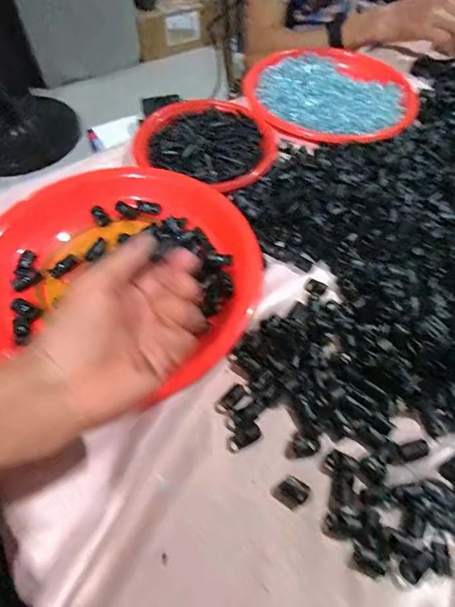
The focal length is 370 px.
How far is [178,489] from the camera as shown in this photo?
0.863ft

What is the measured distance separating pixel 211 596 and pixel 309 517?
80 millimetres

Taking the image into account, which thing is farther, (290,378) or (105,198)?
(105,198)

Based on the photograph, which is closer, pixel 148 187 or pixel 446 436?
pixel 446 436

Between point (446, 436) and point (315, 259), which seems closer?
point (446, 436)

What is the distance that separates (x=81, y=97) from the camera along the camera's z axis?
1.488 metres

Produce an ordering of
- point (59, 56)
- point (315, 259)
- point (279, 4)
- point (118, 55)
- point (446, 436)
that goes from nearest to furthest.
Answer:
point (446, 436), point (315, 259), point (279, 4), point (59, 56), point (118, 55)

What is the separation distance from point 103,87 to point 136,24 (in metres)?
0.263

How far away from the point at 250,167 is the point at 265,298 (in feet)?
0.553

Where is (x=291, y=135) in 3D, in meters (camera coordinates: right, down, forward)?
(0.078, -0.205, 0.455)

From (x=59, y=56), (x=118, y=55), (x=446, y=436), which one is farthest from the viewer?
(x=118, y=55)

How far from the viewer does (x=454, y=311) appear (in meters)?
0.318

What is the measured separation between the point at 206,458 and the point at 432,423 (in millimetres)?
176

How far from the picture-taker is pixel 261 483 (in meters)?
0.270

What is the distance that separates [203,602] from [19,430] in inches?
6.18

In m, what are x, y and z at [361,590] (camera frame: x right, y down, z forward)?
(0.084, 0.181, 0.234)

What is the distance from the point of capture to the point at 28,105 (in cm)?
128.2

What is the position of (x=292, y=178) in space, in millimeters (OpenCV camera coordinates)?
(70, -135, 401)

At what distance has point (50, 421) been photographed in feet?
0.684

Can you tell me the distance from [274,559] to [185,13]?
1.761m

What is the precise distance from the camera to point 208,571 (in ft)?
0.798

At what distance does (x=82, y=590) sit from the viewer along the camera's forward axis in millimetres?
229

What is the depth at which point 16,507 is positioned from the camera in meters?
0.257
